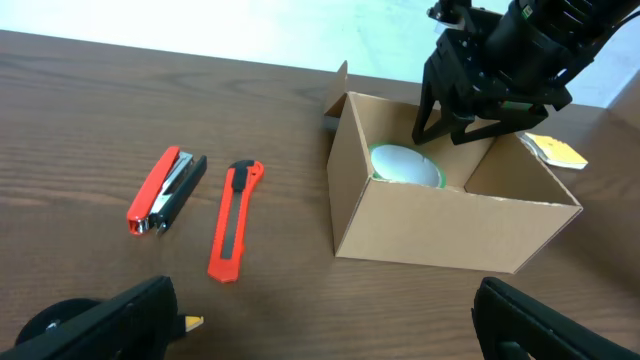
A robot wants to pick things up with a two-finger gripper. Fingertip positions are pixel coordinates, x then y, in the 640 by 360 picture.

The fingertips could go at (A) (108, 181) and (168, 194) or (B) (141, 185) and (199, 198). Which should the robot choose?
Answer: B

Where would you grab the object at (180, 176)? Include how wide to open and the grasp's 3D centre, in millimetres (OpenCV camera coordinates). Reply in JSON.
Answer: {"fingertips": [[126, 186], [217, 187]], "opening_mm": 78, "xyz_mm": [-141, 6, 305]}

